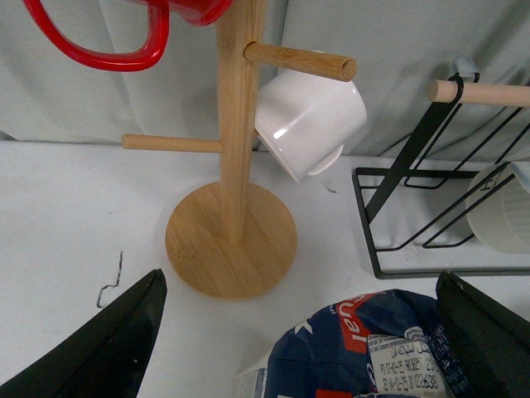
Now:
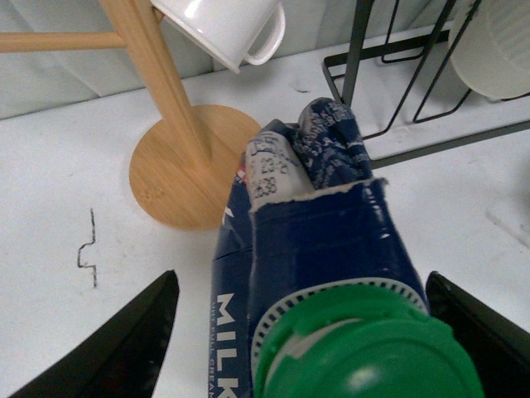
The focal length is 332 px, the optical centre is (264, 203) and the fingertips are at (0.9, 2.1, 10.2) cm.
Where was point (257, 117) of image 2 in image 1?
[289, 206]
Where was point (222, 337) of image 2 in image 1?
out of view
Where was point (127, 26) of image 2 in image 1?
[234, 141]
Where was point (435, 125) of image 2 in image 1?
[439, 253]
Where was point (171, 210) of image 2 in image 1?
[198, 274]
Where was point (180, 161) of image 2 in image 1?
[215, 229]
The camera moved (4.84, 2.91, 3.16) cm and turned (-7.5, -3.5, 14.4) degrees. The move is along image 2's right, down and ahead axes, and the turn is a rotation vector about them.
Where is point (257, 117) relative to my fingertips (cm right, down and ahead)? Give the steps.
Same point in image 1: (289, 206)
Lens distortion: small
With the camera's turn undone = (289, 206) rotated by (7.5, 3.5, -14.4) degrees = (304, 154)
Disparity in x = 304 - 257 = 47 px
Pixels from centre = 304 - 264 = 40 px
Depth = (focal length * move right - pixels from centre * move ahead) / disparity = (332 * 4.84 - 40 * 3.16) / 47 = (1606.88 - 126.4) / 47 = 1480.48 / 47 = 31.5 cm
Right of the camera = (x - centre x) * depth / focal length = (257 - 264) * 31.5 / 332 = -0.7 cm
Down from the camera = (y - centre y) * depth / focal length = (117 - 203) * 31.5 / 332 = -8.2 cm
Offset = (right, down, depth) - fingertips = (-0.7, -8.2, 31.5) - (0.9, 2.1, 10.2) = (-1.6, -10.3, 21.3) cm
Would closing now pinch that exact spot? no
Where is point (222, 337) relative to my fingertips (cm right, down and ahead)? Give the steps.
Same point in image 1: out of view, so can't triangulate
Depth ~ 12.5 cm
Right of the camera = (x - centre x) * depth / focal length = (222 - 264) * 12.5 / 332 = -1.6 cm
Down from the camera = (y - centre y) * depth / focal length = (337 - 203) * 12.5 / 332 = 5.0 cm
Offset = (right, down, depth) - fingertips = (-1.6, 5.0, 12.5) - (0.9, 2.1, 10.2) = (-2.5, 2.9, 2.3) cm
Would closing now pinch that exact spot? no
